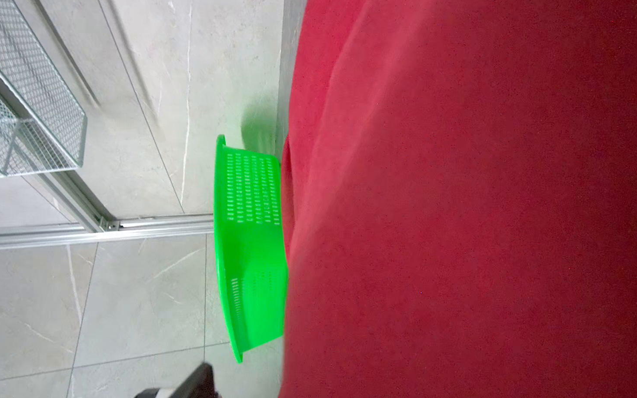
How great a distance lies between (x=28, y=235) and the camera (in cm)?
68.4

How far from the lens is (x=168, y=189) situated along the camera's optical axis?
66.1cm

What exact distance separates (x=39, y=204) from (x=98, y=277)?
7.40 inches

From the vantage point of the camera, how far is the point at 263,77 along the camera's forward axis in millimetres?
475

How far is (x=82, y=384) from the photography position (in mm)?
568

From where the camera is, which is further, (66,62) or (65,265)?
(65,265)

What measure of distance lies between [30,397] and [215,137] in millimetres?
583

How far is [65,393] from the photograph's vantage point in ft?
1.826

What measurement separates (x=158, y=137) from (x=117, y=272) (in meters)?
0.353

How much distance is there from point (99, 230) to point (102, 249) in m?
0.050

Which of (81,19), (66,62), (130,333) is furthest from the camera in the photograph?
(130,333)

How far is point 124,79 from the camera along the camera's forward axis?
0.444m

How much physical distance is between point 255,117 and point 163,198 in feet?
1.047

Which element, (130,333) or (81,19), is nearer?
(81,19)

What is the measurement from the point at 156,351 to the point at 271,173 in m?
0.467

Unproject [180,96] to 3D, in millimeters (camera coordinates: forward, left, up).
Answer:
(481, 223, 155)

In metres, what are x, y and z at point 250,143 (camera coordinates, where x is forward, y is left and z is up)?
(0.585, 0.135, 0.102)

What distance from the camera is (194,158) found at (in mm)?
596

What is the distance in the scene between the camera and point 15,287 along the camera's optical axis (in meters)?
0.639

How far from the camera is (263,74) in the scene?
472 mm

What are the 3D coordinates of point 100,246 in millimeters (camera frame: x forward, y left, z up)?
(713, 530, -109)

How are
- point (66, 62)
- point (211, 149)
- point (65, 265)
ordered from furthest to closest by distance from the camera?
1. point (65, 265)
2. point (211, 149)
3. point (66, 62)

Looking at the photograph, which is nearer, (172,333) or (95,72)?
(95,72)
